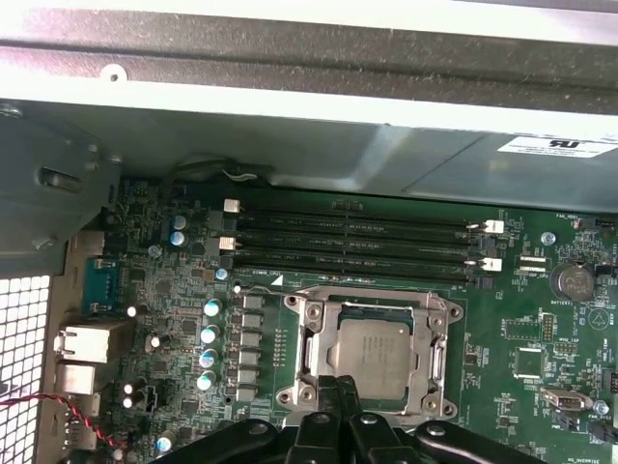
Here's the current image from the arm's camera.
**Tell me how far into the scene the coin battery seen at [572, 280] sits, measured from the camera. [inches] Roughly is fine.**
Approx. 8 inches.

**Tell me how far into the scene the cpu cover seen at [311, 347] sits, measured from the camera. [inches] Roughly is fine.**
Approx. 8 inches.

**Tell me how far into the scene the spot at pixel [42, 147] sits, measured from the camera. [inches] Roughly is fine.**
Approx. 5 inches.

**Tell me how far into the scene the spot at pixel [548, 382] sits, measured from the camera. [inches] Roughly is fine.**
Approx. 9 inches.

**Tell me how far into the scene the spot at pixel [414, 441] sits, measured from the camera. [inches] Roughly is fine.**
Approx. 4 inches.

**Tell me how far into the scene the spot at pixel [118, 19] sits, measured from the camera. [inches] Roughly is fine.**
Approx. 3 inches.

